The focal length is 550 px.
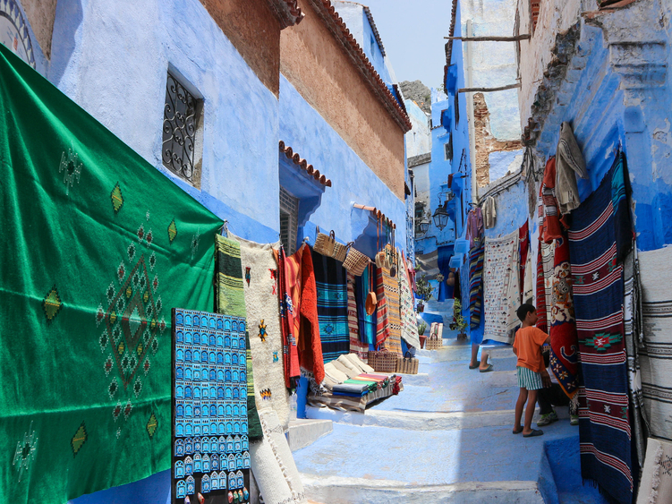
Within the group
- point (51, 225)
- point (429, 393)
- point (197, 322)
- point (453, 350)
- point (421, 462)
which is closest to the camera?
point (51, 225)

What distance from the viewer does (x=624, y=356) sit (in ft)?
11.2

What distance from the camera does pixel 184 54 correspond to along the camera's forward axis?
4104 mm

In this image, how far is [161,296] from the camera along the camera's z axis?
129 inches

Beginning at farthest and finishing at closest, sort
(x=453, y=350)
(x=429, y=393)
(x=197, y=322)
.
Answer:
(x=453, y=350) → (x=429, y=393) → (x=197, y=322)

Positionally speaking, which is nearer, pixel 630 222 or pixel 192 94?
pixel 630 222

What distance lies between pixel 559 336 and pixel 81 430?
3637mm

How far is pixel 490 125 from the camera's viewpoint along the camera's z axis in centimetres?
1399

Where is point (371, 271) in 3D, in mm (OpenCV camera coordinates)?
(618, 335, 9276)

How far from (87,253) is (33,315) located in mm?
464

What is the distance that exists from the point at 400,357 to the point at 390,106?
525 centimetres

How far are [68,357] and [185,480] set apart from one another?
952 mm

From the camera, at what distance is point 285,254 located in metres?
7.02

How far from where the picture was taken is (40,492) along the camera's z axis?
2.20m

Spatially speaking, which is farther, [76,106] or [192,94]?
[192,94]

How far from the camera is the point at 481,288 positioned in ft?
37.3

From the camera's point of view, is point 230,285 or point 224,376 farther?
point 230,285

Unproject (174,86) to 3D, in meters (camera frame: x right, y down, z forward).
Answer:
(-1.18, -1.22, 4.10)

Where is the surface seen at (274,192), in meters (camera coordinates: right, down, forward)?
(-0.59, -0.58, 5.36)

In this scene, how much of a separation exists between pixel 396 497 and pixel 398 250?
22.5 feet

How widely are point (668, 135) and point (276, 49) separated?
395 centimetres

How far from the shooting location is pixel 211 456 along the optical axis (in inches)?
122

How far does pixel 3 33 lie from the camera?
2.31 meters
